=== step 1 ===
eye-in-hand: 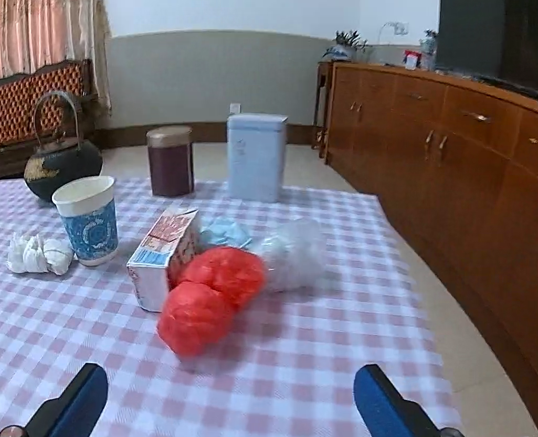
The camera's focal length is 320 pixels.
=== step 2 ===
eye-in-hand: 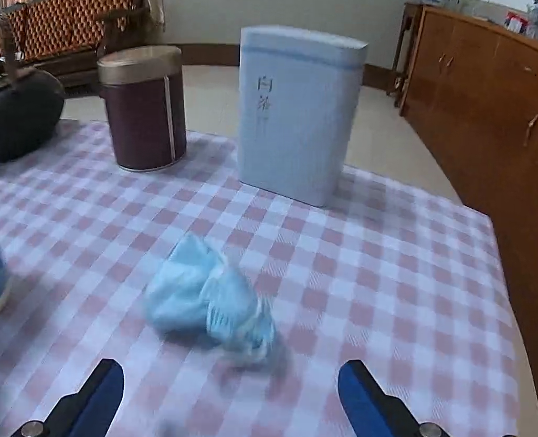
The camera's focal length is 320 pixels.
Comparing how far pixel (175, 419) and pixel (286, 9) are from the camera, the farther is pixel (286, 9).
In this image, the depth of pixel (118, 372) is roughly 0.10 meters.
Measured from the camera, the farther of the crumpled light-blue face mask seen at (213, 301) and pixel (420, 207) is pixel (420, 207).
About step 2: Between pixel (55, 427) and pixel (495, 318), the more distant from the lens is pixel (495, 318).
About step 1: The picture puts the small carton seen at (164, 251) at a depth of 0.26 meters.
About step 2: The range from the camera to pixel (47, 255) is 0.19 meters.
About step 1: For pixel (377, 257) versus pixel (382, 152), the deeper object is pixel (382, 152).
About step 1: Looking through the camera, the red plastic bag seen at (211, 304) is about 0.21 meters away.
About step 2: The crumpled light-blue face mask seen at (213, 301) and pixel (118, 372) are 0.05 meters apart.
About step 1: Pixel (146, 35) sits 2.13 meters from the camera.
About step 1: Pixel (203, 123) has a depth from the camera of 2.56 meters.
